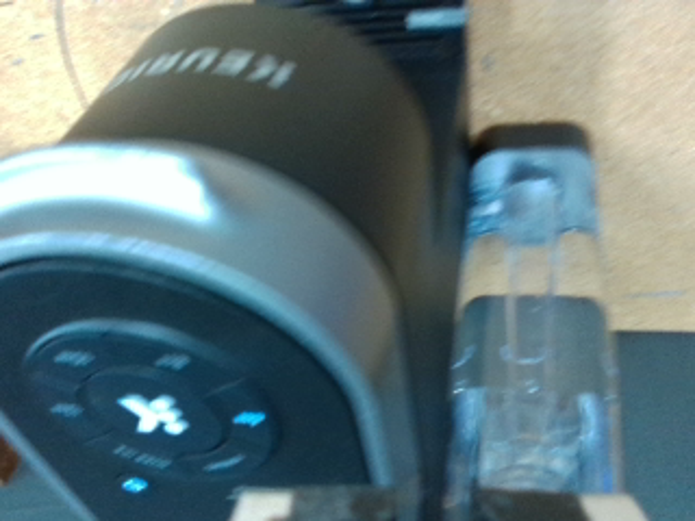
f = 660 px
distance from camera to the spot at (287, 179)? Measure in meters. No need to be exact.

About 0.16 m.

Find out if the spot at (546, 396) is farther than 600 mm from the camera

No.

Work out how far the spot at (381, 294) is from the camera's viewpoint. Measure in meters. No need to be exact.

About 0.17 m.

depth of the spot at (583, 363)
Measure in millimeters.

About 327 mm.

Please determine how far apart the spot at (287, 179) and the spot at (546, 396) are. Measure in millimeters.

About 206 mm.

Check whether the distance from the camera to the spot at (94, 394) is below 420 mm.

Yes.

